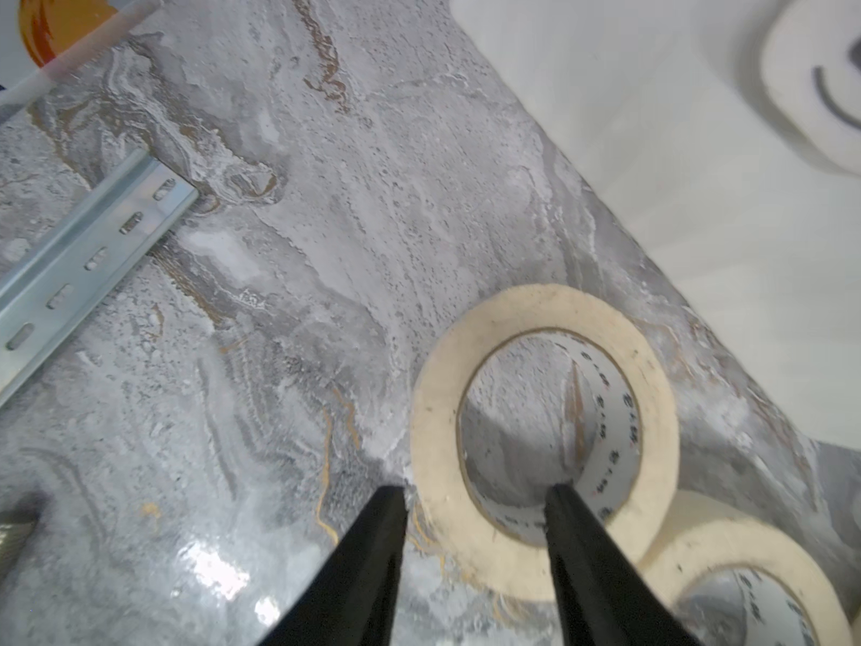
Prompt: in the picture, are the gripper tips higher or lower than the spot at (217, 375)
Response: The gripper tips are lower in the picture.

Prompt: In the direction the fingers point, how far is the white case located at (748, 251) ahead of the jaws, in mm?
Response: Around 77 millimetres to go.

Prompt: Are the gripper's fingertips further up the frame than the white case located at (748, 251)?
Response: No.

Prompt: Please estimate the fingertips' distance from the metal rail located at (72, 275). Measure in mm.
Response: The metal rail located at (72, 275) is 192 millimetres away.

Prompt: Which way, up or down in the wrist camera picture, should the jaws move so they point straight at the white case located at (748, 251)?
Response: Go up.

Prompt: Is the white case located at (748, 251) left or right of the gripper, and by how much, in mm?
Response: 111 millimetres right.

